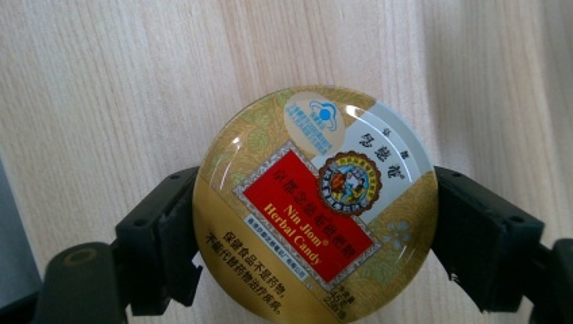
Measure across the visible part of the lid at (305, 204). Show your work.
Real size ≈ 6.1 cm
Edges: (193, 204), (437, 204)
Size in the image = 437 − 193 = 244 px
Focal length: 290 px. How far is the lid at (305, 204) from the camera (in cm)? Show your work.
Distance = focal length × real size ÷ size in the image = 290 × 6.1 ÷ 244 = 7.2 cm
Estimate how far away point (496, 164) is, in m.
0.108
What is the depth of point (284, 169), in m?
0.071
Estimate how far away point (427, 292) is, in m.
0.112
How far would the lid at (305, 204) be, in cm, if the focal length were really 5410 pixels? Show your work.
Distance = focal length × real size ÷ size in the image = 5410 × 6.1 ÷ 244 = 135.2 cm
